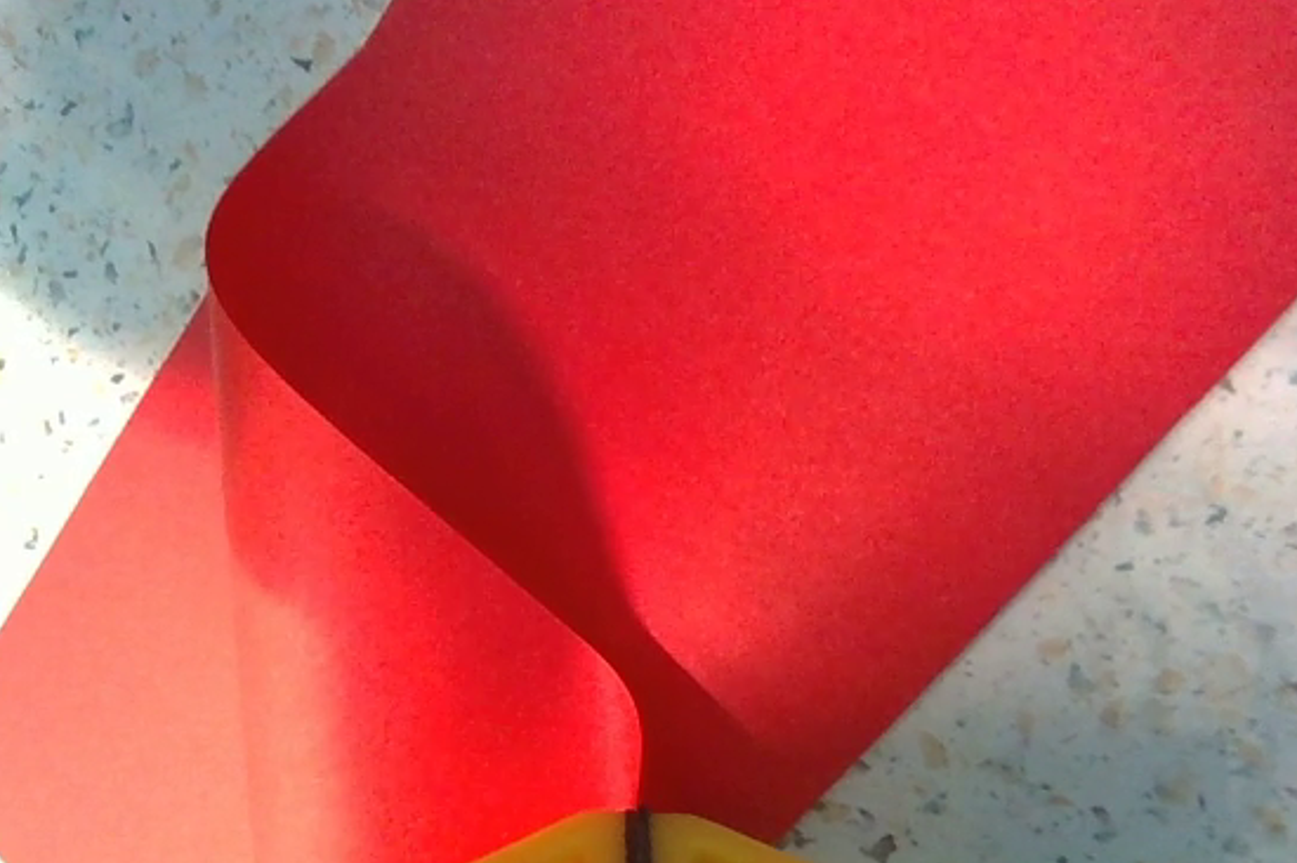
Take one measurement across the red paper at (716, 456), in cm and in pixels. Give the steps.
Real span ≈ 9.7 cm
Opposite edges: (329, 87), (940, 669)
Apparent span = √((940 − 329)² + (669 − 87)²) = 844 px
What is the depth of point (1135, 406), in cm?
8.5
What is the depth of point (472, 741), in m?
0.100
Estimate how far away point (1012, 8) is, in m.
0.087
